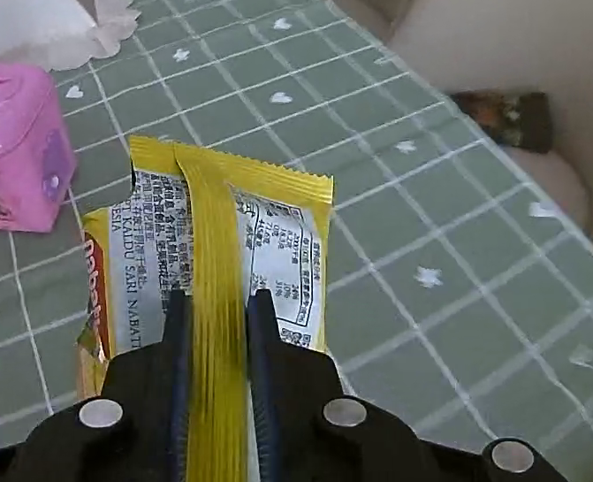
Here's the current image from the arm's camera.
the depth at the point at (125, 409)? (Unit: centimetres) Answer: 8.0 cm or so.
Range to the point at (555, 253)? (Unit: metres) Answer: Close to 0.328 m.
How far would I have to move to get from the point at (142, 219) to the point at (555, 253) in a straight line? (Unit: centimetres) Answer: The distance is about 28.6 cm.
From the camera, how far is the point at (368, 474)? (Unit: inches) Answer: Roughly 2.8 in from the viewpoint.
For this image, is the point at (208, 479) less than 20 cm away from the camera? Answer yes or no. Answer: Yes
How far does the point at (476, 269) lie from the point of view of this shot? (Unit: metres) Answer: It's about 0.323 m away.
